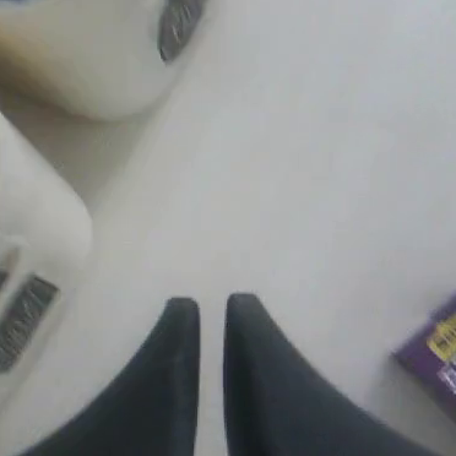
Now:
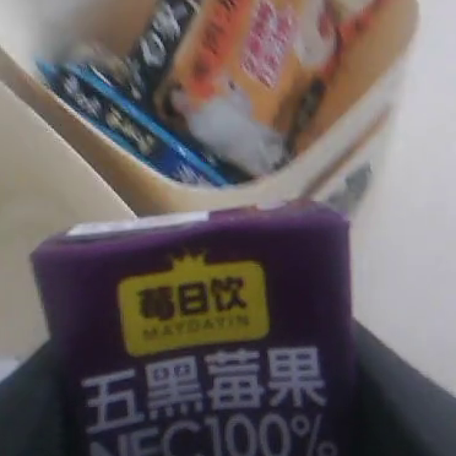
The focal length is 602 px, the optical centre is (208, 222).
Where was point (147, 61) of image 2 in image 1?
out of view
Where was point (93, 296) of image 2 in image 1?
moved
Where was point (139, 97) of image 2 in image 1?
out of view
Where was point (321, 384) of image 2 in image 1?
moved
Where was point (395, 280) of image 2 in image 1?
[261, 56]
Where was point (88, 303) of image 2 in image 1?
moved
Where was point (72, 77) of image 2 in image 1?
out of view
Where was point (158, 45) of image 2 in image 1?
out of view
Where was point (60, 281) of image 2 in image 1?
moved
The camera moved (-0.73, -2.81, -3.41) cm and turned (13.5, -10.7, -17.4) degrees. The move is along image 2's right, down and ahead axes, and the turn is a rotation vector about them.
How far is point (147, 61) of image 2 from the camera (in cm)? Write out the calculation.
In image 1: out of view, so can't triangulate
Depth: about 40.0 cm
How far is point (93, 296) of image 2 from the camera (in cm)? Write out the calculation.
In image 1: it moved, so can't triangulate
Depth: about 9.0 cm
